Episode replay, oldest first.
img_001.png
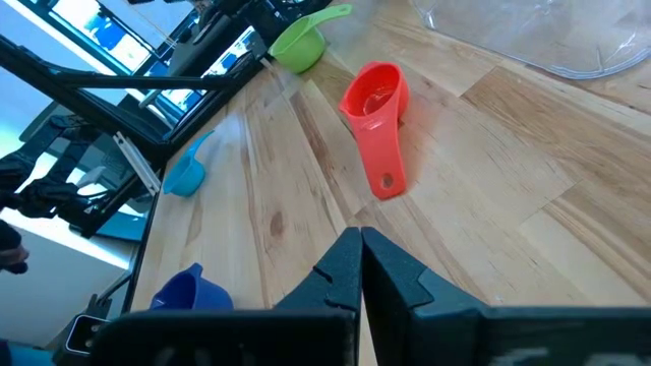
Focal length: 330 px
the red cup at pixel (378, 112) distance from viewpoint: 27.7 centimetres.
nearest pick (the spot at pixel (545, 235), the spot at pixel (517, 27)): The spot at pixel (545, 235).
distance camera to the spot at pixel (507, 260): 17.5 centimetres.
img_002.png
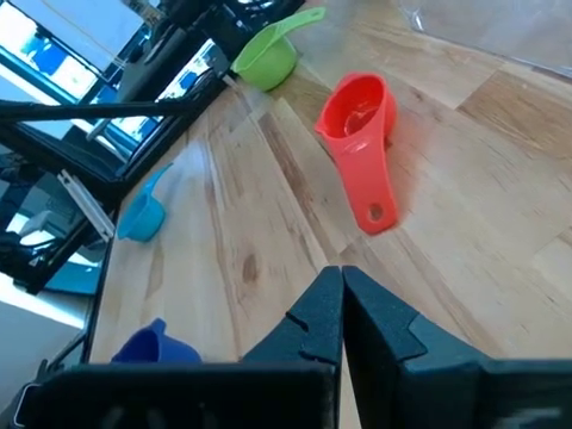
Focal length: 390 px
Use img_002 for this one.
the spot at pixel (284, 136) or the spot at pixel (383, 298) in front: The spot at pixel (383, 298).
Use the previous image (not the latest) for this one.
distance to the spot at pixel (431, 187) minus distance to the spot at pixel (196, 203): -25.1 centimetres.
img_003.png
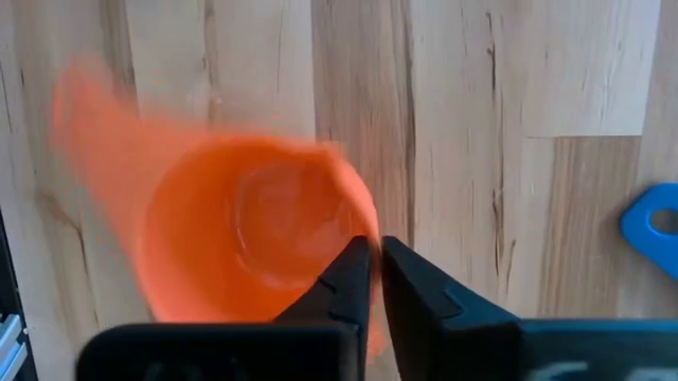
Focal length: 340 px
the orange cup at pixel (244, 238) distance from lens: 15.4 centimetres.
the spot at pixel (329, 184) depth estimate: 14.5 centimetres.
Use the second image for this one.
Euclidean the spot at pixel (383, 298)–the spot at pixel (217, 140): 51.1 centimetres.
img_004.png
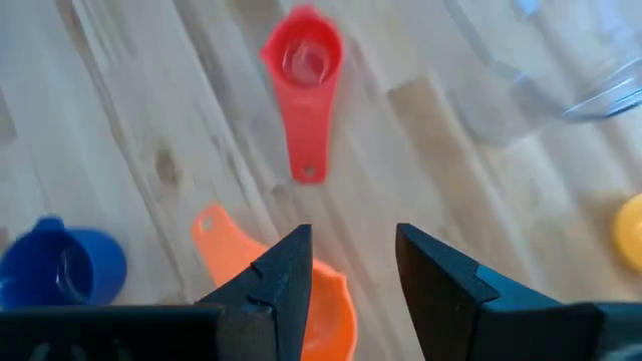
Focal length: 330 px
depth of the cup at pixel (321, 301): 21.7 centimetres.
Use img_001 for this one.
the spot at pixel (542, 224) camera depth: 17.4 centimetres.
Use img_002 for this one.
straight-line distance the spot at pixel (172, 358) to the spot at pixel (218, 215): 18.3 centimetres.
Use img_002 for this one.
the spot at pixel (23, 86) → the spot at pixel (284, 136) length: 375.6 centimetres.
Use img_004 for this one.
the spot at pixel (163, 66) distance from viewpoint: 29.5 centimetres.
